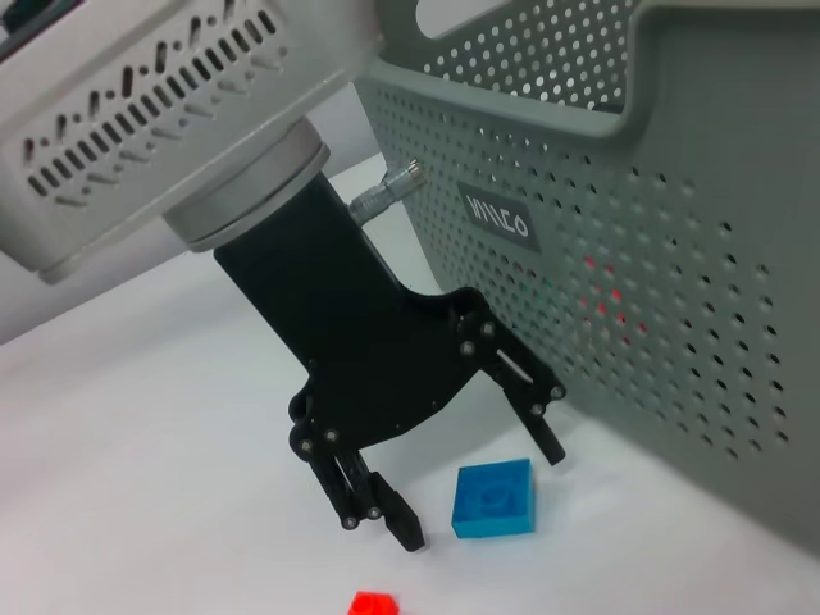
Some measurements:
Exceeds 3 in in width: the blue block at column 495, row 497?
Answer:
no
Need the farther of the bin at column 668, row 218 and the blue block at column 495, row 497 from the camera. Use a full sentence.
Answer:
Of the two, the bin at column 668, row 218 and the blue block at column 495, row 497, the farther is the blue block.
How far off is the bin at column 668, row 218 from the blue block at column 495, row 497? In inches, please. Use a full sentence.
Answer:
Taking depth into account, the blue block at column 495, row 497 and the bin at column 668, row 218 are 6 in apart.
